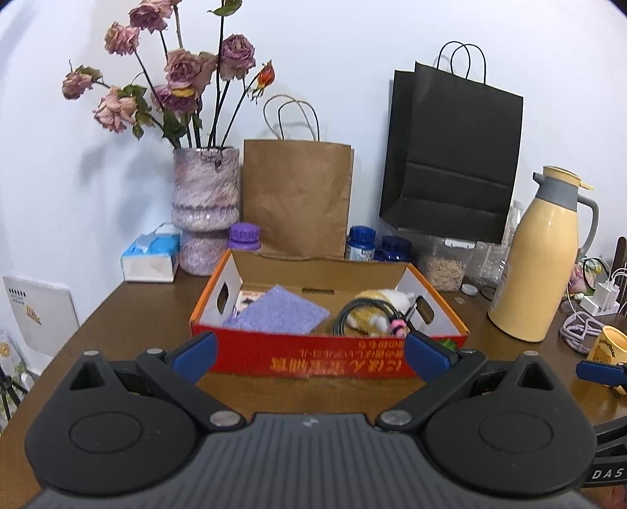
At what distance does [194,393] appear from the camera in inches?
2.65

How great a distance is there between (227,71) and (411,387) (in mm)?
494

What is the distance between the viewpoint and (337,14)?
1.465 ft

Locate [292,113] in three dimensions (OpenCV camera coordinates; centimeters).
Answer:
(-3.9, -29.7, 53.6)

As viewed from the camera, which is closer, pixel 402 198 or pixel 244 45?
pixel 244 45

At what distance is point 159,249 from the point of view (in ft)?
1.597

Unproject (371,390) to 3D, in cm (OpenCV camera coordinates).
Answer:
(7.0, 15.1, 31.6)

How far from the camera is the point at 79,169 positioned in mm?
534

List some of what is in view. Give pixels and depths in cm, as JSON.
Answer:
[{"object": "red box", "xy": [329, 358], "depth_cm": 30.9}]

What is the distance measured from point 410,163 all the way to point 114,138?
644 millimetres

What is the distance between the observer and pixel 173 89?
32.3cm

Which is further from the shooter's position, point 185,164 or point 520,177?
point 520,177

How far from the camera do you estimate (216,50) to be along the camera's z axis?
466 millimetres

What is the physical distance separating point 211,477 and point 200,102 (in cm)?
46.8

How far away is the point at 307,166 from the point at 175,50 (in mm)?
306

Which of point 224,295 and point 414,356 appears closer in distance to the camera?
point 414,356

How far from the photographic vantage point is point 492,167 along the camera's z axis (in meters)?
0.477

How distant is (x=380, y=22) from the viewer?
453 millimetres
